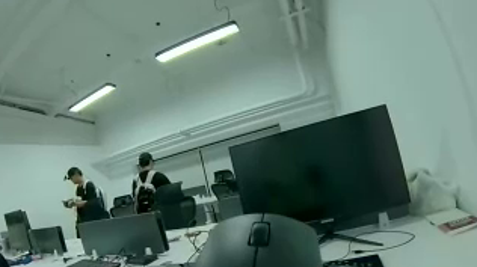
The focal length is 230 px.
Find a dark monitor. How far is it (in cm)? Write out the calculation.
Position in the image: (335, 169)
Endpoints: (240, 196), (399, 154)
Size in pixels = √((399 - 240)² + (196 - 154)²) = 164 px
Physical size ≈ 59.1 cm
Distance from the camera = focal length · physical size / size in pixels = 230 · 59.1 / 164 = 82.9 cm
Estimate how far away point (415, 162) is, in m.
1.127
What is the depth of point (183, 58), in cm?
364.1
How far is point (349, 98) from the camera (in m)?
2.547
